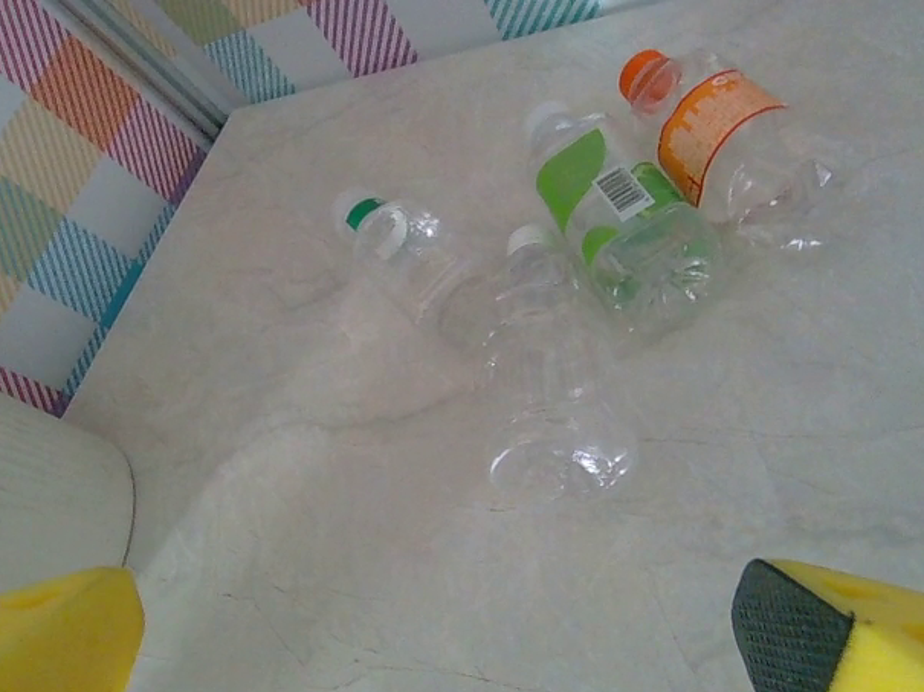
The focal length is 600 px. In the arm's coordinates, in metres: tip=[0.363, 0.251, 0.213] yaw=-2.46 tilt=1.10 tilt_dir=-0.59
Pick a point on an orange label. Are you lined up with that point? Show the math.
Orange label: at (718, 106)
Spot straight below the gripper: (682, 684)
Error right in the image ≈ 0.080 m
Error up in the image ≈ 0.234 m
Image right, in the arm's axes = (cos(yaw), sin(yaw)) = (cos(-2.46), sin(-2.46)) = (-0.777, -0.630)
Image up, in the arm's axes = (-sin(yaw), cos(yaw)) = (0.630, -0.777)
Move = error right × image right + error up × image up = 0.080 × (-0.777, -0.630) + 0.234 × (0.630, -0.777) = (0.085, -0.232) m
Target = tip + move = (0.363, 0.251) + (0.085, -0.232) = (0.448, 0.019) m
Distance to move = √(0.085² + (-0.232)²) = 0.247 m
Lined up (within 0.02 m)? 0.247 ≥ 0.02, so no
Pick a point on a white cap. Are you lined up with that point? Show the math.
White cap: at (552, 107)
Spot straight below the gripper: (682, 684)
Error right in the image ≈ 0.001 m
Error up in the image ≈ 0.309 m
Image right, in the arm's axes = (cos(yaw), sin(yaw)) = (cos(-2.46), sin(-2.46)) = (-0.777, -0.630)
Image up, in the arm's axes = (-sin(yaw), cos(yaw)) = (0.630, -0.777)
Move = error right × image right + error up × image up = 0.001 × (-0.777, -0.630) + 0.309 × (0.630, -0.777) = (0.194, -0.241) m
Target = tip + move = (0.363, 0.251) + (0.194, -0.241) = (0.557, 0.010) m
Distance to move = √(0.194² + (-0.241)²) = 0.309 m
Lined up (within 0.02 m)? 0.309 ≥ 0.02, so no
